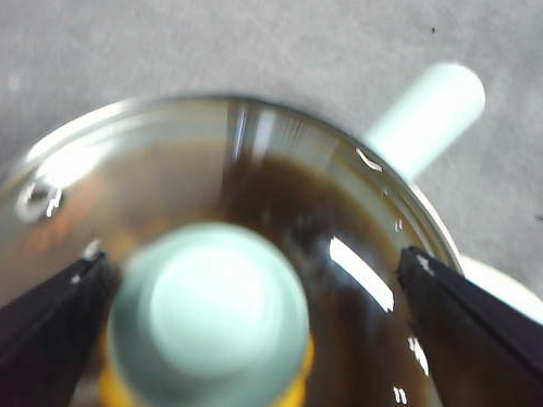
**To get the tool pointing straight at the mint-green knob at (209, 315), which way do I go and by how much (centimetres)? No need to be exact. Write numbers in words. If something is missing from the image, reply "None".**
One centimetre to the left, then zero centimetres down

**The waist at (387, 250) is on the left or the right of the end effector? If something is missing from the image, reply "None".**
None

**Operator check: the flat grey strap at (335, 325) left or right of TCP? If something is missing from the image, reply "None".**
None

